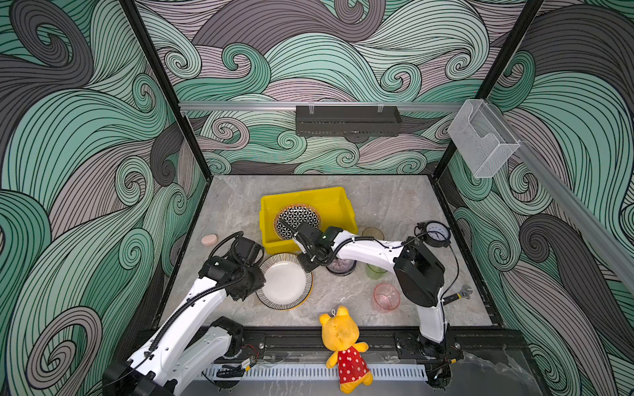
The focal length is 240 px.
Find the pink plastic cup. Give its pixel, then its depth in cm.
(385, 299), 83.7 cm
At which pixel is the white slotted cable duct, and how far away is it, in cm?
(398, 372), 71.2 cm
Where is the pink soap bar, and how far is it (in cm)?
(206, 241), 97.9 cm
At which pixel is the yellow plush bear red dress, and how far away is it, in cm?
(340, 333), 70.3 cm
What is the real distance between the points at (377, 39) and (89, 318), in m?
1.17
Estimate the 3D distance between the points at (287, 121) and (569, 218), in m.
0.95
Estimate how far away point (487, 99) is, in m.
0.91
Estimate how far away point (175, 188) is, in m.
0.99
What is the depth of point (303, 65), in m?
0.86
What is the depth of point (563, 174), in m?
0.65
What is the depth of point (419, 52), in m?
0.84
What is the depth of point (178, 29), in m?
0.78
